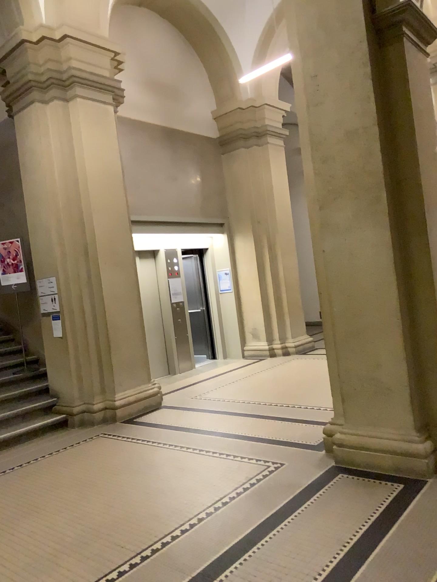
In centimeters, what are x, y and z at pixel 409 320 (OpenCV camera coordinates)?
(137, 26, 343)

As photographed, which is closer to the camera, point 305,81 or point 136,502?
point 136,502

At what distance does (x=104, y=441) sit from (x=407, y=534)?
3137 mm

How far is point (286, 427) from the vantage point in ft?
15.1

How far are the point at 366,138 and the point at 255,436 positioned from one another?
273 cm

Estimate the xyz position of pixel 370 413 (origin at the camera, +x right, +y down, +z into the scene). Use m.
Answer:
(1.13, 0.95, 3.55)

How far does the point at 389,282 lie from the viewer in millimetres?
3402

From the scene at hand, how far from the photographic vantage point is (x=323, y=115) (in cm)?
360

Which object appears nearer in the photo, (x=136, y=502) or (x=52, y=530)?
(x=52, y=530)

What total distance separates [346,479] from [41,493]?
2303 millimetres

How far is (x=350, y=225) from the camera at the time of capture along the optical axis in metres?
3.54

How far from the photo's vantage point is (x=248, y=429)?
464cm

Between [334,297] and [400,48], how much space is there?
1888 mm

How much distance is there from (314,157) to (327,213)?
45cm

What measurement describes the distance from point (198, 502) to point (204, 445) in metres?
1.11

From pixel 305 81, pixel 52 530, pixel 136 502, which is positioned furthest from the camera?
pixel 305 81

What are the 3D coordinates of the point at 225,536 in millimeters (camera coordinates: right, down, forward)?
(45, 1449, 2777)

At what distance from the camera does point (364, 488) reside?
3.19 meters

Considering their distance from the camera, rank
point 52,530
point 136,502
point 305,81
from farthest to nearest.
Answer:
point 305,81 > point 136,502 > point 52,530

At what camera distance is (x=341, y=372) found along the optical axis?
373 centimetres

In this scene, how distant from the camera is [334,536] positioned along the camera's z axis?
2.65 m

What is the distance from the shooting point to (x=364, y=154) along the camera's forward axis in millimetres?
3418
